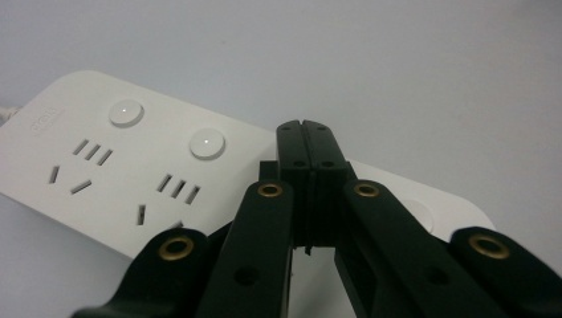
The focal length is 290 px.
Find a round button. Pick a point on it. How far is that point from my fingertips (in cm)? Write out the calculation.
Where the fingertips would meet: pixel (293, 146), depth ≈ 10.8 cm
Round button: pixel (127, 110), depth ≈ 13.0 cm
Ahead = object depth - fingertip depth = 13.0 - 10.8 = 2.2 cm
Right of the fingertips ≈ -7.4 cm
Down from the fingertips ≈ -1.7 cm
Straight-line distance = sqrt(ahead^2 + right^2 + down^2) = sqrt(2.2^2 + (-7.4)^2 + (-1.7)^2) = 7.9 cm
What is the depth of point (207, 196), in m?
0.110
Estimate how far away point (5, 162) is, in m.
0.116
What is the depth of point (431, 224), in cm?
10.4
